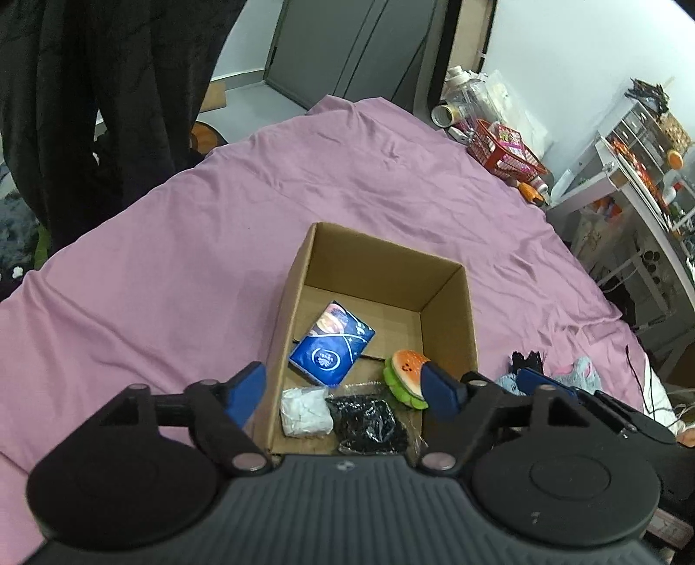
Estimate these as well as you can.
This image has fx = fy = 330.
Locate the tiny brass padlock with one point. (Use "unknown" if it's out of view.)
unknown
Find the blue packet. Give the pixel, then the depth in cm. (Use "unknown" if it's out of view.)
(332, 350), 29.1 centimeters
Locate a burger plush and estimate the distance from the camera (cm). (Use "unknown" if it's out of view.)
(406, 374), 27.7 centimeters
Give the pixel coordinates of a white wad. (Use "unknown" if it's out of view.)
(304, 413)
